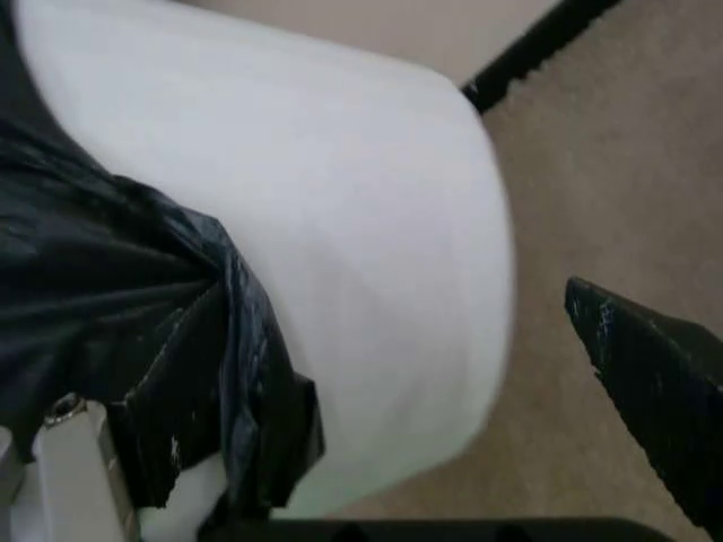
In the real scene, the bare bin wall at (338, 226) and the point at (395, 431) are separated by 3 inches, point to point.
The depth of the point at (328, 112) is 6 inches.
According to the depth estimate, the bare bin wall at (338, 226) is 5 inches from the camera.
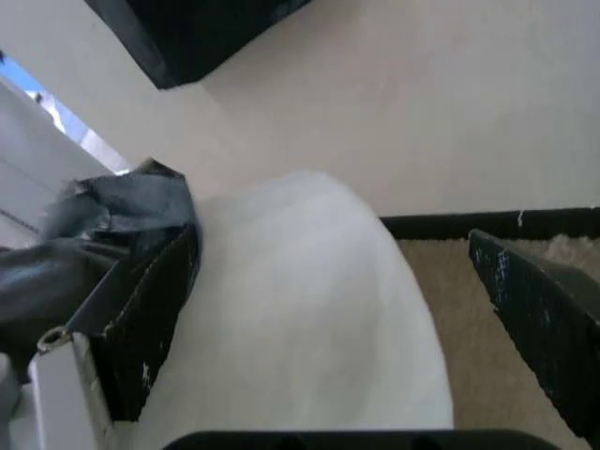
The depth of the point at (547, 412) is 15 inches.
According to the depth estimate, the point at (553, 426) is 15 inches from the camera.
